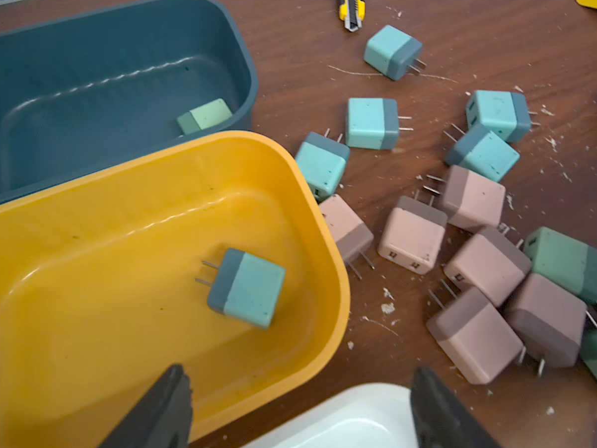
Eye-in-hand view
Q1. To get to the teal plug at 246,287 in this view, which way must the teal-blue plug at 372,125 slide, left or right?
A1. left

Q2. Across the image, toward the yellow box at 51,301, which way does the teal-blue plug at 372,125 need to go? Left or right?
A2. left

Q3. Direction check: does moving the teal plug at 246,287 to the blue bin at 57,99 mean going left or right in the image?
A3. left

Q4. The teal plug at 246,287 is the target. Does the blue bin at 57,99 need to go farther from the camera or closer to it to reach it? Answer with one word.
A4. closer

